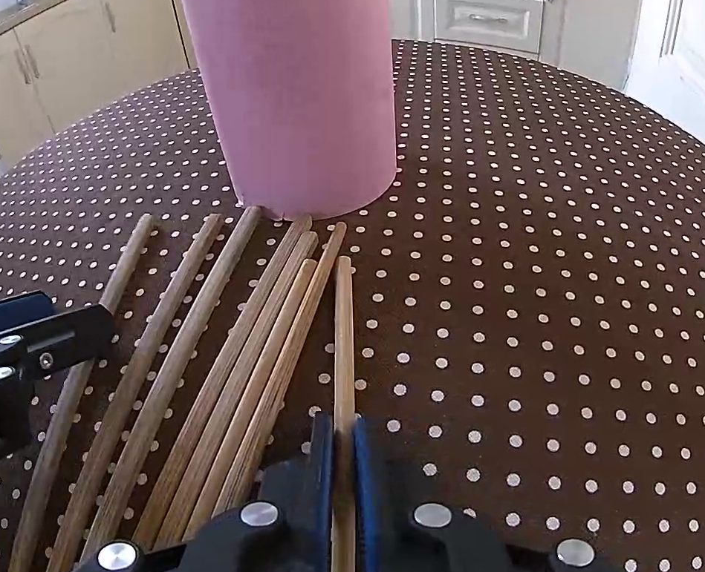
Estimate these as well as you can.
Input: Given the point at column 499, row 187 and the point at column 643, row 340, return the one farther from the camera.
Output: the point at column 499, row 187
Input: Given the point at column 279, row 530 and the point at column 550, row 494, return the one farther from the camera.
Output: the point at column 550, row 494
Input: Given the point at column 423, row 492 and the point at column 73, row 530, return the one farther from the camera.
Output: the point at column 73, row 530
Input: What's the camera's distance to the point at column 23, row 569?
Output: 3.7 in
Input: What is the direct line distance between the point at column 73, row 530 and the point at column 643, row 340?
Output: 7.8 in
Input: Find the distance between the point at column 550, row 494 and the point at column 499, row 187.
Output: 5.5 in
